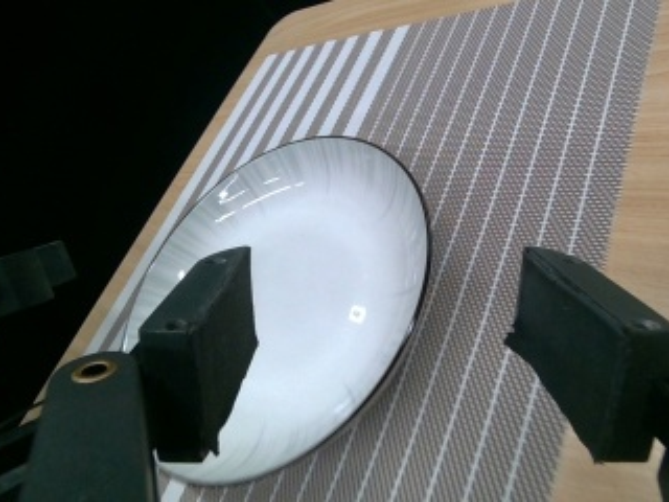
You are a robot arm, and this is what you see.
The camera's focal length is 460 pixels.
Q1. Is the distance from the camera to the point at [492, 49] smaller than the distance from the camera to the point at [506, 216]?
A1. no

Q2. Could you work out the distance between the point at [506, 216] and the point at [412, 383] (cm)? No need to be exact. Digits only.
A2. 8

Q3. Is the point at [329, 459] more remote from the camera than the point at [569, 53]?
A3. no

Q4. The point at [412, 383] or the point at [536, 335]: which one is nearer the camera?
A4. point at [536, 335]

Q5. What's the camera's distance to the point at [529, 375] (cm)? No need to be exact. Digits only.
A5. 16

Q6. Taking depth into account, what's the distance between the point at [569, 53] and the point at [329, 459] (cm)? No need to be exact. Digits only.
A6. 23

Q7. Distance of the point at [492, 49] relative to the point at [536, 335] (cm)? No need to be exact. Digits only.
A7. 22

